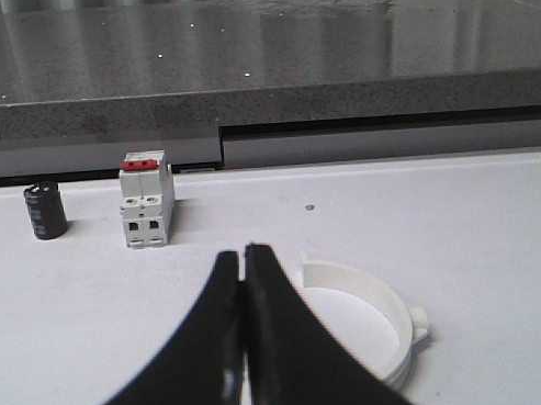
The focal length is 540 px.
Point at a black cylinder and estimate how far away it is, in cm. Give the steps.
Location: (43, 201)
Endpoints: (38, 182), (52, 238)
Span in pixels = sqrt((52 - 38)^2 + (238 - 182)^2) = 58 px
True span ≈ 5.2 cm
Distance = focal length * true span / span in pixels = 540 * 5.2 / 58 = 48.4 cm
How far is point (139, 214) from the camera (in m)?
0.459
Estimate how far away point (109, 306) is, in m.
0.408
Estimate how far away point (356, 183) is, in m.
0.548
